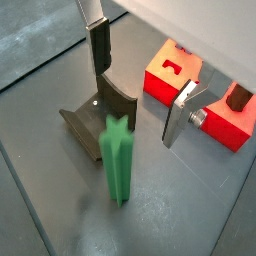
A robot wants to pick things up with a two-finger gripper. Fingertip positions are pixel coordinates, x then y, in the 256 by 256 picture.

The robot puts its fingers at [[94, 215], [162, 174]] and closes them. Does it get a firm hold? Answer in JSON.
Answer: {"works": false, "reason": "misses"}

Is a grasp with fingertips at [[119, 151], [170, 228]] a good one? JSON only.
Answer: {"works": false, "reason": "finger_hits_object"}

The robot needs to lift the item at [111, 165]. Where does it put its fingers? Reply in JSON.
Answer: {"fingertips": [[93, 153], [141, 148]]}

